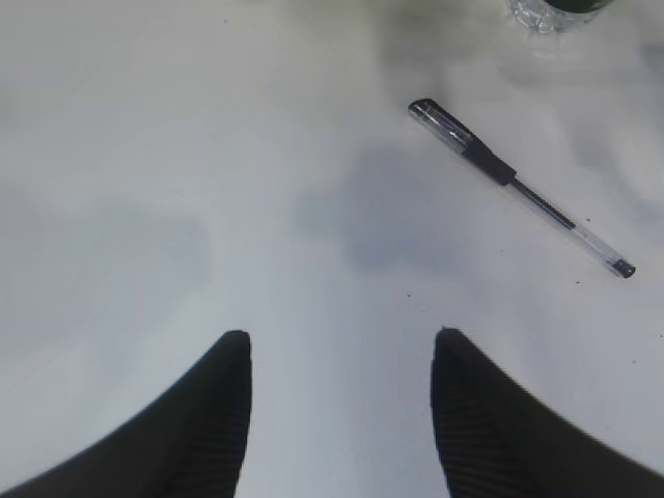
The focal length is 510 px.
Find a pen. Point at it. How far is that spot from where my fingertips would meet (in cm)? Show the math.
Where the fingertips would meet: pixel (341, 366), depth ≈ 12.0 cm
Pen: pixel (439, 121), depth ≈ 28.1 cm
Forward = object depth − fingertip depth = 28.1 − 12.0 = 16.1 cm
Right of the fingertips ≈ 5.7 cm
Down from the fingertips ≈ -9.2 cm
Straight-line distance = √(forward² + right² + down²) = √(16.1² + 5.7² + (-9.2)²) = 19.4 cm
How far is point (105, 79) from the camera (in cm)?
27.0
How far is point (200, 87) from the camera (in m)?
0.27
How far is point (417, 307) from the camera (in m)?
0.27
